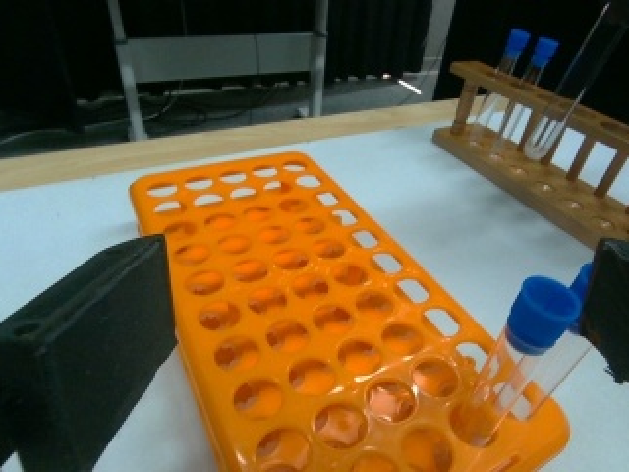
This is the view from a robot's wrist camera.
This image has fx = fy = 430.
| deeper of the orange rack at pixel (x=313, y=325) and the point at (x=2, y=183) | the point at (x=2, y=183) |
| which nearer the point at (x=280, y=408) or the point at (x=398, y=295) | the point at (x=280, y=408) |
| lens-to-point at (x=427, y=331) distance | 7.5 inches |
| depth at the point at (x=382, y=87) | 99.7 inches |
| depth to the point at (x=405, y=443) | 5.9 inches |
